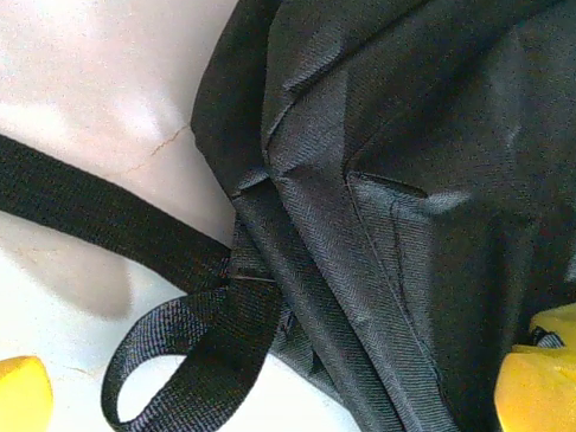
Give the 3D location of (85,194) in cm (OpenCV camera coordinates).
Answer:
(-7.6, -0.8, 17.1)

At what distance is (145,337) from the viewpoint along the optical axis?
0.170 meters

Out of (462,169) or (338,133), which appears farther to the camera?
(462,169)

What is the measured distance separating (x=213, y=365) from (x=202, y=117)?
9.2 centimetres

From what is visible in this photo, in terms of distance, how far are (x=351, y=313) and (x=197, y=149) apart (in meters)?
0.094

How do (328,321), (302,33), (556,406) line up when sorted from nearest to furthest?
(556,406) < (302,33) < (328,321)

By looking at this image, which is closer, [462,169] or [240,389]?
[240,389]

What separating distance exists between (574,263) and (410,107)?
123 millimetres

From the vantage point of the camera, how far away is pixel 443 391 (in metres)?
0.197

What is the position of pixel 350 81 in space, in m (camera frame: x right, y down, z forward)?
(0.021, -0.047, 0.162)

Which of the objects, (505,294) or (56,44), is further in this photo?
(505,294)

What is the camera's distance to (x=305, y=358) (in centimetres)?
20.5

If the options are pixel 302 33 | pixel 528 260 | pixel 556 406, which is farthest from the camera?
pixel 528 260

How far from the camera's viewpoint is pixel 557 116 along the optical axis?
0.739 feet

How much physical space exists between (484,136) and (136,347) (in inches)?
6.37

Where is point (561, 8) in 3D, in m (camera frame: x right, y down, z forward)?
(0.133, -0.101, 0.229)

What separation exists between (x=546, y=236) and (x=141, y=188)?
0.185 m

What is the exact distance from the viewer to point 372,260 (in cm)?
17.5

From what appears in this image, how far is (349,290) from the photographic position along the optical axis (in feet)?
0.565

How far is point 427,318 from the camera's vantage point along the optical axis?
0.627ft

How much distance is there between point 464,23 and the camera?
19.4 centimetres

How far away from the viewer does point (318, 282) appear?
0.581 feet

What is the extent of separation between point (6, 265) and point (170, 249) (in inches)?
2.31
